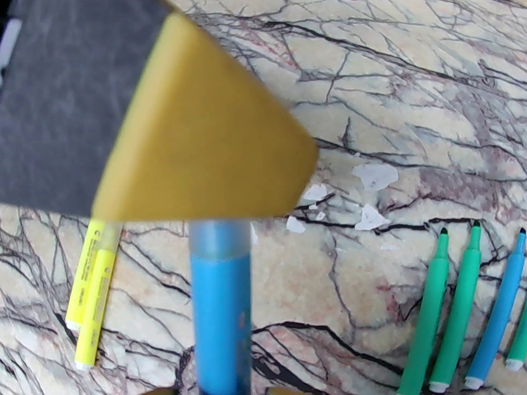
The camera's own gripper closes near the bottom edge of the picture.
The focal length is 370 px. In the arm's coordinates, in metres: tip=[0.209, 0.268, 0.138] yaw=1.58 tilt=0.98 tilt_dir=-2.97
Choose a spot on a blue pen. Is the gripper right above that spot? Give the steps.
Blue pen: pixel (223, 315)
Spot straight below the gripper: (231, 375)
Error right in the picture ≈ 0.003 m
Error up in the picture ≈ 0.014 m
Picture right, in the arm's axes = (cos(yaw), sin(yaw)) = (cos(1.58), sin(1.58)) = (-0.009, 1.000)
Picture up, in the arm's axes = (-sin(yaw), cos(yaw)) = (-1.000, -0.009)
Move = error right × picture right + error up × picture up = 0.003 × (-0.009, 1.000) + 0.014 × (-1.000, -0.009) = (-0.014, 0.003) m
Target = tip + move = (0.209, 0.268) + (-0.014, 0.003) = (0.195, 0.271) m
Distance to move = √((-0.014)² + 0.003²) = 0.014 m
Lined up (within 0.02 m)? 0.014 < 0.02, so yes
